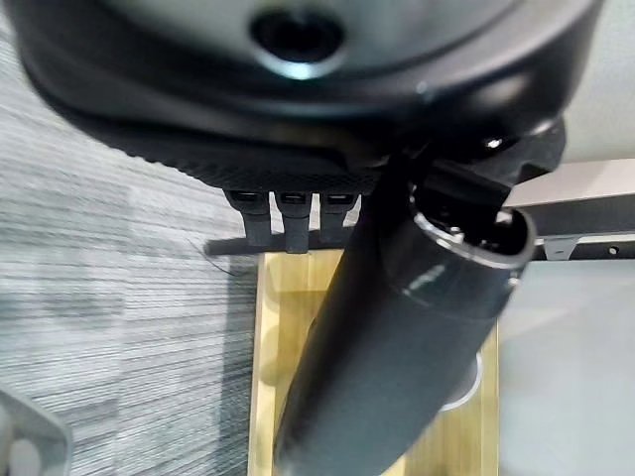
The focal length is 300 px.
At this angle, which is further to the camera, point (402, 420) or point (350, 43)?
point (402, 420)

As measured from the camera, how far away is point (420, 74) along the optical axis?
4.5 cm

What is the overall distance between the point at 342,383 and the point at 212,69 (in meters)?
0.062

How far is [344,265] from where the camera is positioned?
0.062m

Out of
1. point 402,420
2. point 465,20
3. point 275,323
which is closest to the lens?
point 465,20

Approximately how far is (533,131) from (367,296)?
0.043 metres

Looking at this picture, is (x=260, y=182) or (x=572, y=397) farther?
(x=572, y=397)

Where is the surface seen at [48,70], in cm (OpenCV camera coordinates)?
(-4.3, -2.7, 4.5)

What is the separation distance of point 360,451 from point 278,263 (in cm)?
35.0

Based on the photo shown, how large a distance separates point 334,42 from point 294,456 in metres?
0.095

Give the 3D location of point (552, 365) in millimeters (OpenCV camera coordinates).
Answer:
(348, 184, 470)

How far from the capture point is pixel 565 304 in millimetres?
475

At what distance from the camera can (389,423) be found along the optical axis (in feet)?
0.220

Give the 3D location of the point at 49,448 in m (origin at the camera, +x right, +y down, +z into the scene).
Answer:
(-0.270, 0.192, 0.280)

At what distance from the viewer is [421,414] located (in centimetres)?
6.6

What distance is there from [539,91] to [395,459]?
8.5cm

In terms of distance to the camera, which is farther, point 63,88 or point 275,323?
point 275,323

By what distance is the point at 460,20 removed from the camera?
0.039 metres

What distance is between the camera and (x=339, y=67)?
0.045 m

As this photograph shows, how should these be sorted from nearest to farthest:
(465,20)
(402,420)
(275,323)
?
1. (465,20)
2. (402,420)
3. (275,323)

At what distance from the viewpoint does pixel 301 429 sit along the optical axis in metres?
0.076

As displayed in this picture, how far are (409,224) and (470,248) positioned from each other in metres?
0.011

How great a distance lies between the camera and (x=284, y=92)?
0.047 metres
